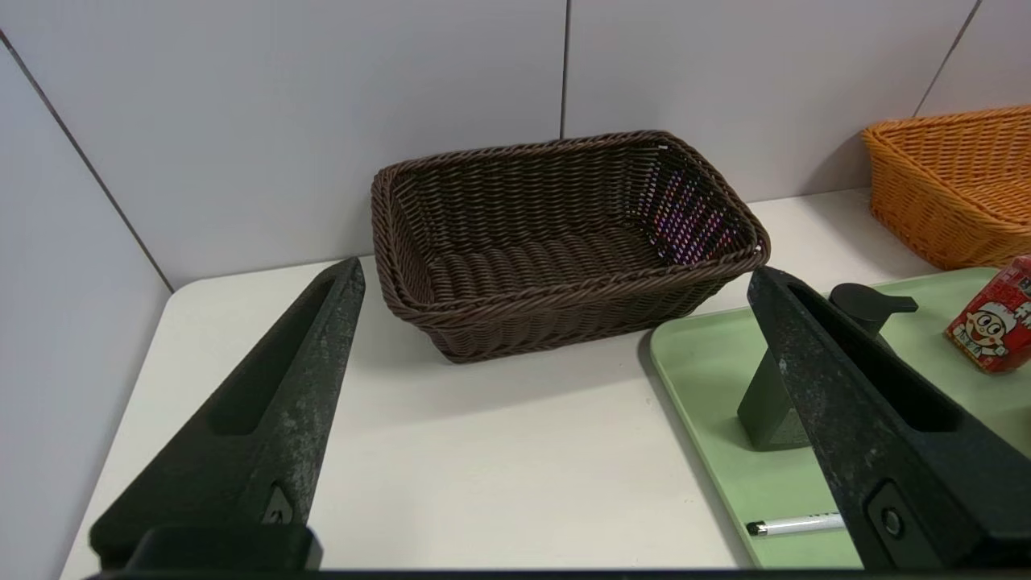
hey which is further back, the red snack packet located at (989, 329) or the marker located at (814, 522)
The red snack packet.
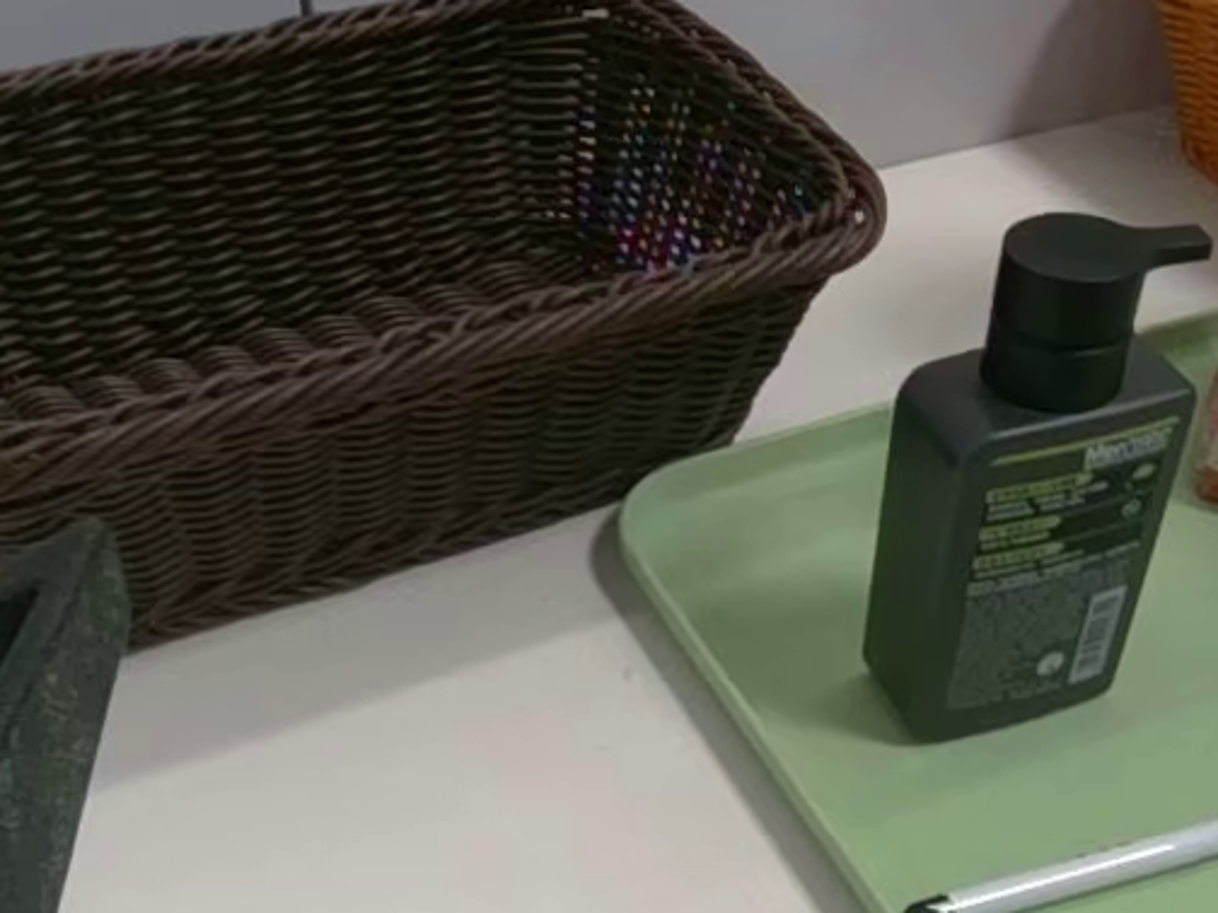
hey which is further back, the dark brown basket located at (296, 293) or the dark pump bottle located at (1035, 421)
The dark brown basket.
